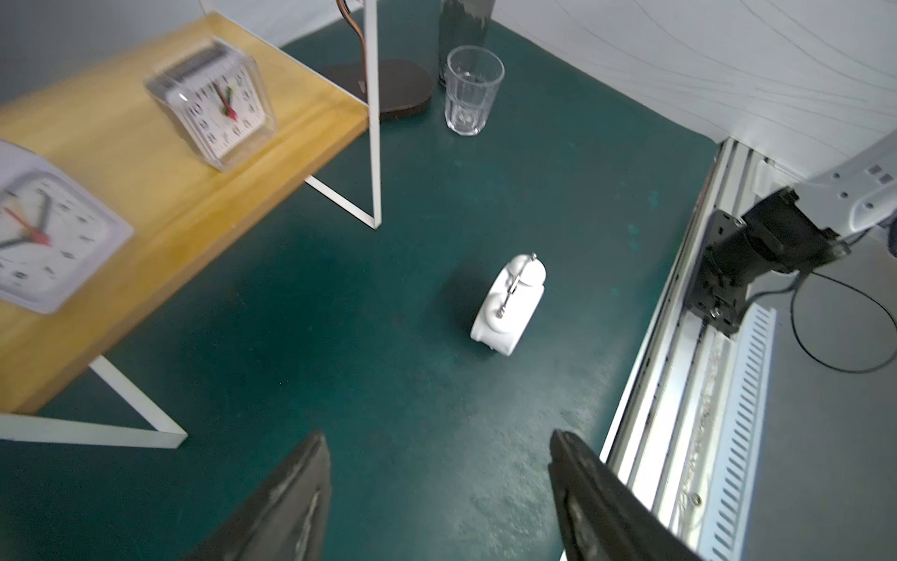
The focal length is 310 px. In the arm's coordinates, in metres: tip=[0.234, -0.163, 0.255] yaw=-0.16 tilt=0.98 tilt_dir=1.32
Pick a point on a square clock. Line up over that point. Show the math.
Square clock: at (207, 90)
Going straight down, the gripper lands at: (411, 453)
Offset right in the image ≈ -0.143 m
Offset up in the image ≈ 0.185 m
Image right, in the arm's axes = (cos(yaw), sin(yaw)) = (cos(-0.16), sin(-0.16)) = (0.987, -0.159)
Image up, in the arm's axes = (-sin(yaw), cos(yaw)) = (0.159, 0.987)
Move = offset right * image right + offset up * image up = -0.143 * (0.987, -0.159) + 0.185 * (0.159, 0.987) = (-0.112, 0.205) m
Target = tip + move = (0.234, -0.163) + (-0.112, 0.205) = (0.122, 0.042) m
Length of the move = sqrt((-0.112)^2 + 0.205^2) = 0.234 m
Lined up already (within 0.02 m)? 0.234 >= 0.02, so no
